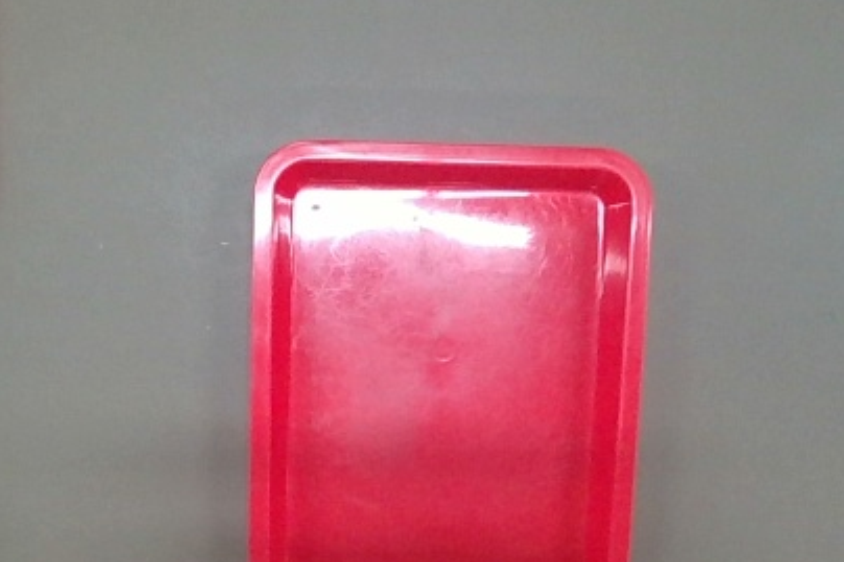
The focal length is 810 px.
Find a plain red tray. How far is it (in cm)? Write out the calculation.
Position in the image: (452, 291)
Endpoints: (253, 382), (639, 391)
Span in pixels = √((639 − 253)² + (391 − 382)²) = 386 px
Actual span ≈ 26.5 cm
Depth = focal length × actual span / span in pixels = 810 × 26.5 / 386 = 55.6 cm
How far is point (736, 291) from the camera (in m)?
0.56
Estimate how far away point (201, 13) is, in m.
0.55
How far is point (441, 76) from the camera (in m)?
0.55
